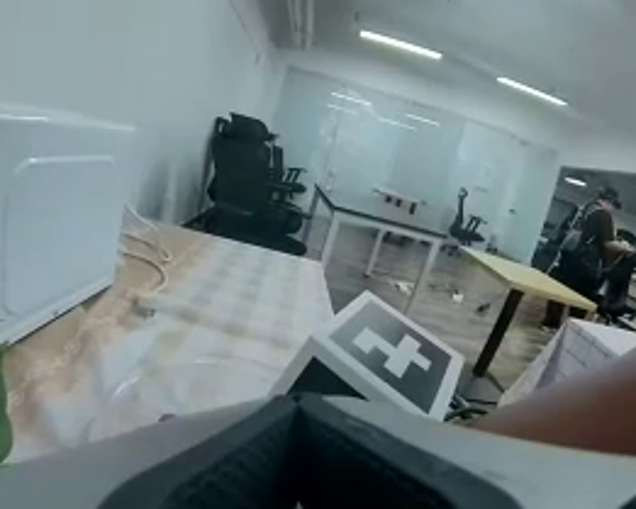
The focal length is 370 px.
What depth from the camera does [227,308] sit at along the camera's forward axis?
1.979 ft

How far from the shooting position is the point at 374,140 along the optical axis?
17.402 ft

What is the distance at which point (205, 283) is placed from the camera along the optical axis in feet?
2.198

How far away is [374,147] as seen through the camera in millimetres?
5333

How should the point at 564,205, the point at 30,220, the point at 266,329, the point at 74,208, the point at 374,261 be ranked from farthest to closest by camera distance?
the point at 564,205 → the point at 374,261 → the point at 266,329 → the point at 74,208 → the point at 30,220

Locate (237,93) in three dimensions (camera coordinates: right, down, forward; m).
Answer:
(-0.906, -1.836, 3.883)

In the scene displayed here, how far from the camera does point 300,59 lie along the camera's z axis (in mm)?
5060

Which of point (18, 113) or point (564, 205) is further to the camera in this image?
point (564, 205)

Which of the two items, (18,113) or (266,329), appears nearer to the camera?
(18,113)

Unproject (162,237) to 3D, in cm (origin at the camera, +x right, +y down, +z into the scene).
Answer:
(-37.5, -3.8, 83.9)

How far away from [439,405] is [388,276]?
3656 mm

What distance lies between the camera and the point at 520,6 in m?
3.744

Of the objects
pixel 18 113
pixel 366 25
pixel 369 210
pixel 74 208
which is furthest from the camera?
pixel 366 25

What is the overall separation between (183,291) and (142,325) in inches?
5.54

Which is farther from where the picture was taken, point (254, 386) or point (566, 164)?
point (566, 164)

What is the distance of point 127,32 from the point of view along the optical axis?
1.437 m

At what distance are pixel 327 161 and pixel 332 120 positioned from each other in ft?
2.065

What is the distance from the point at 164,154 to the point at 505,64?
5.116 m

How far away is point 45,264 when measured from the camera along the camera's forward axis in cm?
34.7

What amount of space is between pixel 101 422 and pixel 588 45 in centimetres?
608.5

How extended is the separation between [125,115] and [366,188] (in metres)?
4.199

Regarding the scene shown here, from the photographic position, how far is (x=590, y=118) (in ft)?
16.121

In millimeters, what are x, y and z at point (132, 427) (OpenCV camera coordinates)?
(-170, 166, 307)
